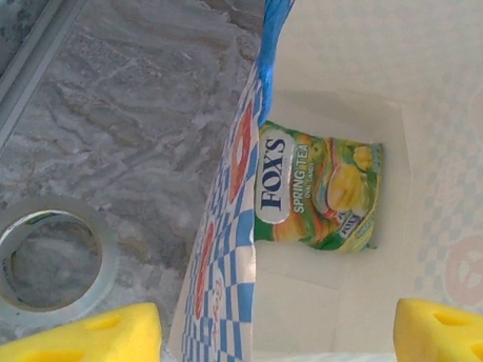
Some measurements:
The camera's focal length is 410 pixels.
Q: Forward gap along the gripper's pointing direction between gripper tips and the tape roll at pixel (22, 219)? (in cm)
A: 20.8 centimeters ahead.
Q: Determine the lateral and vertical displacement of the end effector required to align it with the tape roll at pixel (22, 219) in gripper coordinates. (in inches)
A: The gripper should go 8.0 inches to the left and 4.2 inches down.
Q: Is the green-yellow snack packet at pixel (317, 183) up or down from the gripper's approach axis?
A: It's down.
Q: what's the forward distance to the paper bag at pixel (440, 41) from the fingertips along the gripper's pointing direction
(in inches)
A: 10.3 inches ahead.
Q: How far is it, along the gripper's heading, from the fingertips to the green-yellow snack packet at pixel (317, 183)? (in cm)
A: Looks like 30.0 centimeters.
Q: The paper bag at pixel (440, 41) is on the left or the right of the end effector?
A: I'm going with right.
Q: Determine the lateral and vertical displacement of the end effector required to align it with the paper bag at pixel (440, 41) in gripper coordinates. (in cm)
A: To center the paper bag at pixel (440, 41) on the tool axis, the gripper moves 12.8 centimeters to the right and 2.3 centimeters up.
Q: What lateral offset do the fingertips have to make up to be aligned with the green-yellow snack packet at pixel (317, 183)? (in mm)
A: It comes to 43 millimeters to the right.
